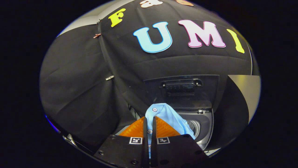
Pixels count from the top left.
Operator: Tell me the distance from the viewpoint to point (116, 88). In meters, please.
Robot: about 0.93m
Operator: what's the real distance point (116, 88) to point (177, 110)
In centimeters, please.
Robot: about 80cm
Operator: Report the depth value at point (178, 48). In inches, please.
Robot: about 20in
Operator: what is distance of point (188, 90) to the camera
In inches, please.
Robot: about 14in
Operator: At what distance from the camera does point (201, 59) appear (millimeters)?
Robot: about 470mm
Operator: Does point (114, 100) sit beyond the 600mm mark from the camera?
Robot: yep
